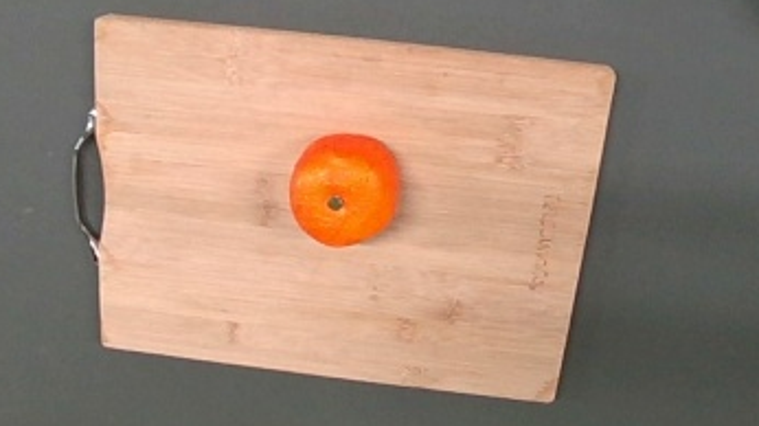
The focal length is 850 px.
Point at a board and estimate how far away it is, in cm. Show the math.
Pixel: (470, 266)
Edges: (103, 179), (587, 236)
Apparent size = sqrt((587 - 103)^2 + (236 - 179)^2) = 487 px
Physical size ≈ 32.5 cm
Distance from the camera = focal length * physical size / apparent size = 850 * 32.5 / 487 = 56.7 cm
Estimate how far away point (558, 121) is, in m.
0.535
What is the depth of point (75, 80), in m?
0.564
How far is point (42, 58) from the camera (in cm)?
56.1
